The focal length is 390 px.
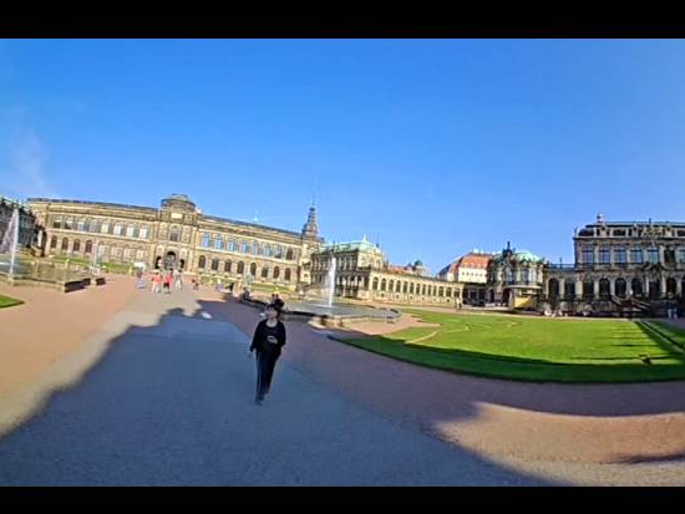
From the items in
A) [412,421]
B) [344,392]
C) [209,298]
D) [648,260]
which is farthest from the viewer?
[648,260]

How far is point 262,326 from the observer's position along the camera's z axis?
6.61 meters

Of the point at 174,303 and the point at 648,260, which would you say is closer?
the point at 174,303

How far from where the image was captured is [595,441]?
226 inches

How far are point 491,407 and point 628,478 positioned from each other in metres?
3.13

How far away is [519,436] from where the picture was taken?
5757 millimetres

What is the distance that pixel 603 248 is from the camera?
71095mm

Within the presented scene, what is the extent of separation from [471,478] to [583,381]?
7.15 metres

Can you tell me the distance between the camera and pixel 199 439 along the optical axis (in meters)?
4.48

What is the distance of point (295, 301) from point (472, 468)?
113 ft

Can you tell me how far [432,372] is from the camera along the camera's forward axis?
34.1ft

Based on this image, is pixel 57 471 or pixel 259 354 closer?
pixel 57 471

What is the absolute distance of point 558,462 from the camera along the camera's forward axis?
4.76 metres

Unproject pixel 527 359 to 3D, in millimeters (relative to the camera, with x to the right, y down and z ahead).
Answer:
(6157, 3422, 13171)

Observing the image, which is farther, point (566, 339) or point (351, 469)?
point (566, 339)

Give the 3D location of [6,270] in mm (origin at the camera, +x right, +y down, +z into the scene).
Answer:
(-21503, 899, 24477)

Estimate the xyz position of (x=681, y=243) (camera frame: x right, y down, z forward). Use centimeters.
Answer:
(5625, -219, 6649)

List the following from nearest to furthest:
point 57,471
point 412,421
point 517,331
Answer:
point 57,471 → point 412,421 → point 517,331

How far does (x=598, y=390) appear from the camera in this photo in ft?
29.5

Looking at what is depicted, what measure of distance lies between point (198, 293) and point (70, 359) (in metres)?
29.9

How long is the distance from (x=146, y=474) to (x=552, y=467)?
4.38 meters

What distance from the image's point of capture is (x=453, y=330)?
79.4 feet

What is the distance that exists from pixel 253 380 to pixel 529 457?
5.11 meters
